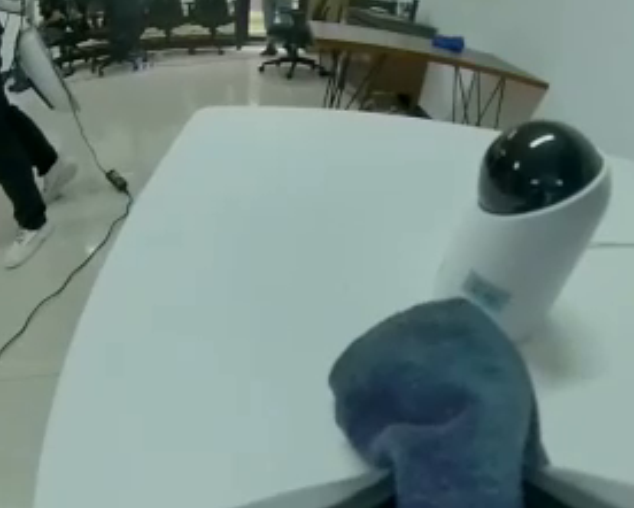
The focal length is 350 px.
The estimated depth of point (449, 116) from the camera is 2208 mm.
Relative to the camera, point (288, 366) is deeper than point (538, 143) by 38 mm.
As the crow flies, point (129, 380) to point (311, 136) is 301 mm.
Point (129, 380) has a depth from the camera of 155 mm.
